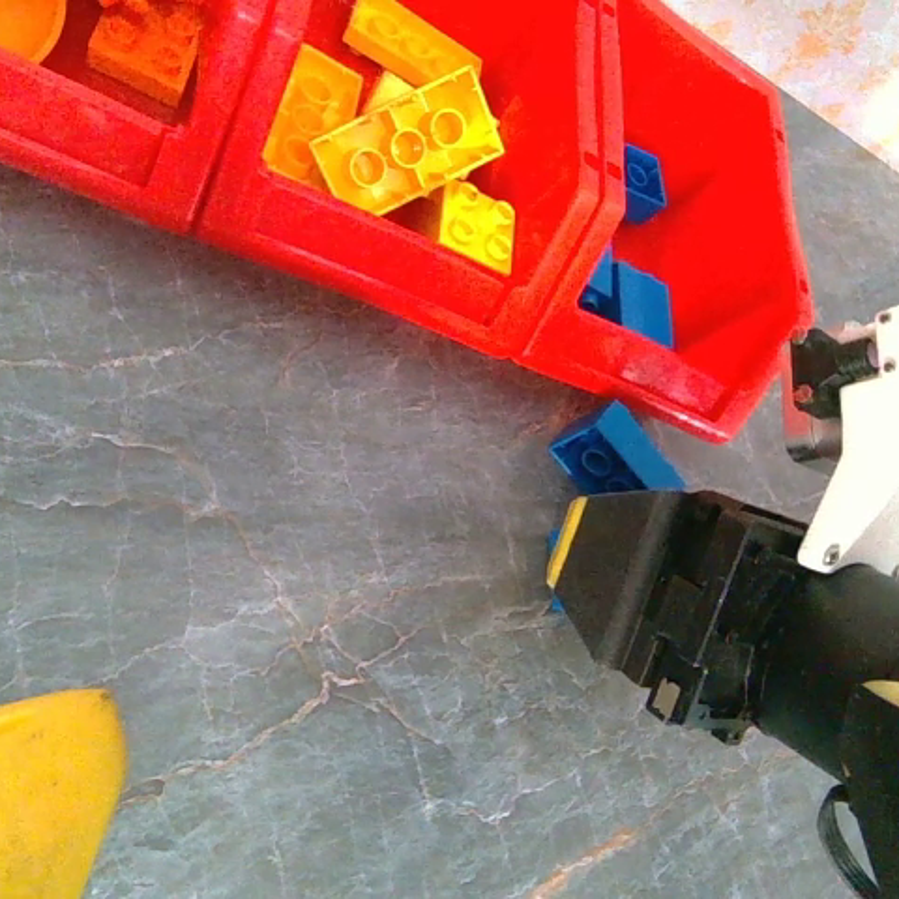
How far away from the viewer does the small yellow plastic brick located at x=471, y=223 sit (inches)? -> 10.6 inches
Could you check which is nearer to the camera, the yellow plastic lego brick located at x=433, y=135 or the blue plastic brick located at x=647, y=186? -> the yellow plastic lego brick
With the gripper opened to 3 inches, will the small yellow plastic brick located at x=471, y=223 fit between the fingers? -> yes
